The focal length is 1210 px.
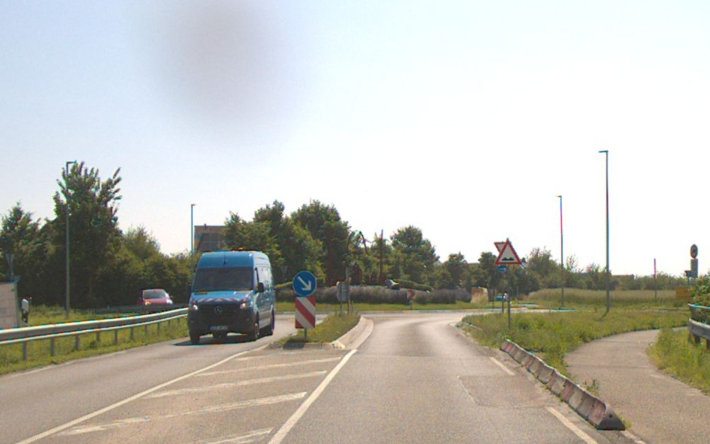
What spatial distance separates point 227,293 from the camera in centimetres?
3605

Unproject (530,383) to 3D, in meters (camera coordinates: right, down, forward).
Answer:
(2.80, 2.45, 18.98)

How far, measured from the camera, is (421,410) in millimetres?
14790

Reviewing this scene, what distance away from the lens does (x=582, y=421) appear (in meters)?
13.5

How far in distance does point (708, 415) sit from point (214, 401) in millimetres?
6394

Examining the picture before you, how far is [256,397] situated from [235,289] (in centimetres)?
2014

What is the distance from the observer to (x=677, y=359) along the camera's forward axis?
24221mm

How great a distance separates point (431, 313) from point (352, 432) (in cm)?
5406

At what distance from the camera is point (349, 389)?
17.8 m

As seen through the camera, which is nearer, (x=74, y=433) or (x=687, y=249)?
(x=74, y=433)

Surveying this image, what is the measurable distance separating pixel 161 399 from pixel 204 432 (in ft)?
13.0

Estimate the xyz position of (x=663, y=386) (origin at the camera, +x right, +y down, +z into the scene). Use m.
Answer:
(4.95, 2.51, 19.06)

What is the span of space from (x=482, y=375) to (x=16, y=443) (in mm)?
10343

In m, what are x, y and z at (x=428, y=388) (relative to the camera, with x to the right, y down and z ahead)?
(1.10, 2.37, 18.02)

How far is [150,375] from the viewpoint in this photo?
21737 millimetres

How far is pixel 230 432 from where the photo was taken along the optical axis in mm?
12614

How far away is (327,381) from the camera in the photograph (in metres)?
19.1

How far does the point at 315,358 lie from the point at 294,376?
5.70 meters

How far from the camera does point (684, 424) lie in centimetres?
1339
